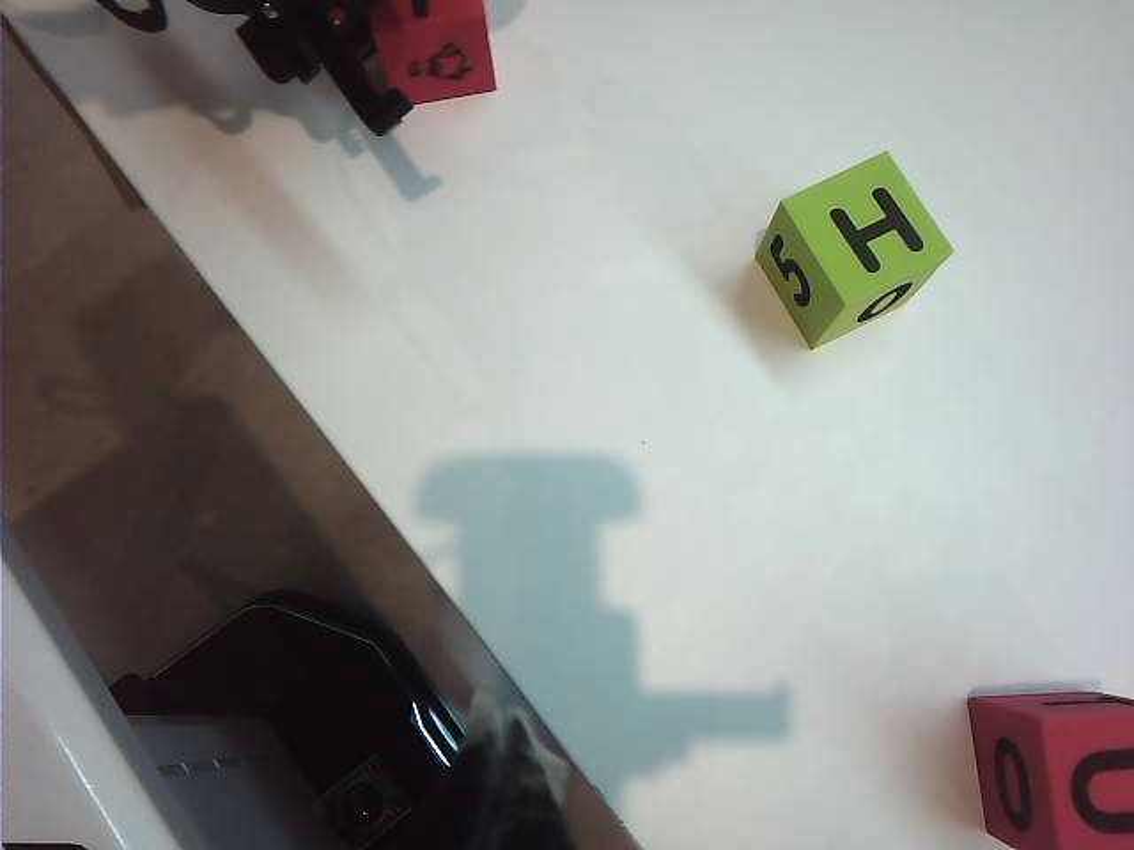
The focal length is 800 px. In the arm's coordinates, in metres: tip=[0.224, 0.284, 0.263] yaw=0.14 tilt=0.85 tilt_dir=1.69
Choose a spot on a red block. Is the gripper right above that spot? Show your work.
Red block: at (434, 54)
Where the gripper would land: (550, 691)
Error right in the image ≈ -0.059 m
Error up in the image ≈ 0.273 m
Image right, in the arm's axes = (cos(yaw), sin(yaw)) = (cos(0.14), sin(0.14)) = (0.990, 0.140)
Image up, in the arm's axes = (-sin(yaw), cos(yaw)) = (-0.140, 0.990)
Move = error right × image right + error up × image up = -0.059 × (0.990, 0.140) + 0.273 × (-0.140, 0.990) = (-0.097, 0.262) m
Goal = tip + move = (0.224, 0.284) + (-0.097, 0.262) = (0.127, 0.546) m
Distance to move = √((-0.097)² + 0.262²) = 0.279 m
Lined up (within 0.02 m)? 0.279 ≥ 0.02, so no
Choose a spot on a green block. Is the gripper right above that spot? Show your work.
Green block: at (847, 248)
Where the gripper would land: (550, 691)
Error right in the image ≈ 0.114 m
Error up in the image ≈ 0.169 m
Image right, in the arm's axes = (cos(yaw), sin(yaw)) = (cos(0.14), sin(0.14)) = (0.990, 0.140)
Image up, in the arm's axes = (-sin(yaw), cos(yaw)) = (-0.140, 0.990)
Move = error right × image right + error up × image up = 0.114 × (0.990, 0.140) + 0.169 × (-0.140, 0.990) = (0.089, 0.183) m
Goal = tip + move = (0.224, 0.284) + (0.089, 0.183) = (0.313, 0.467) m
Distance to move = √(0.089² + 0.183²) = 0.203 m
Lined up (within 0.02 m)? 0.203 ≥ 0.02, so no
